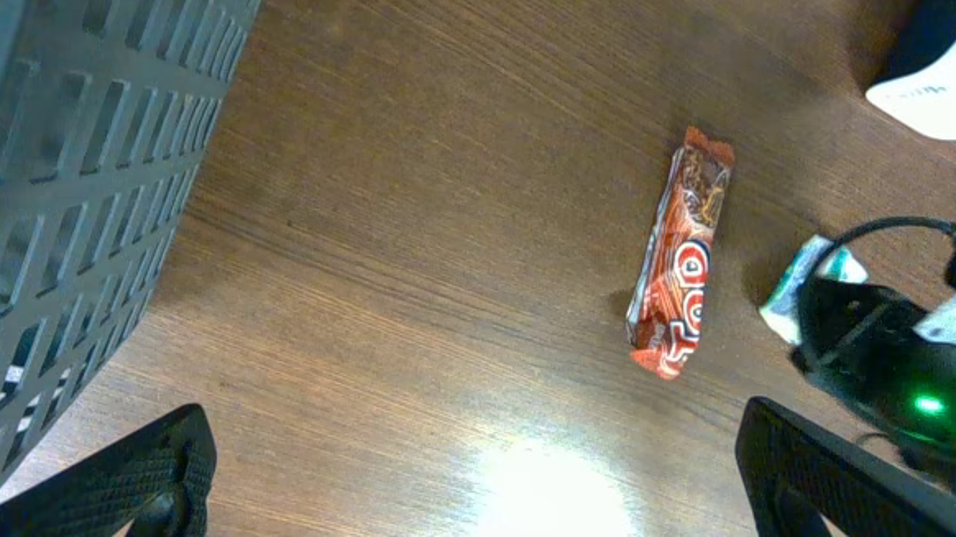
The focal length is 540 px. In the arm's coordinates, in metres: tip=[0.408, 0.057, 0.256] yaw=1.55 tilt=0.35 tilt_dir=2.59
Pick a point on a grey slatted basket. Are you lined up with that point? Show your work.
Grey slatted basket: pixel (86, 142)
Spot straight below the gripper: (406, 231)
Gap right in the picture ≈ -0.092 m
Gap up in the picture ≈ 0.052 m
Picture right, in the arm's axes = (cos(yaw), sin(yaw)) = (cos(1.55), sin(1.55)) = (0.021, 1.000)
Picture up, in the arm's axes = (-sin(yaw), cos(yaw)) = (-1.000, 0.021)
Move = gap right × picture right + gap up × picture up = -0.092 × (0.021, 1.000) + 0.052 × (-1.000, 0.021) = (-0.054, -0.091) m
New position = tip + move = (0.408, 0.057) + (-0.054, -0.091) = (0.354, -0.034) m
Length of the move = √((-0.054)² + (-0.091)²) = 0.106 m
Lined up (within 0.02 m)? 0.106 ≥ 0.02, so no
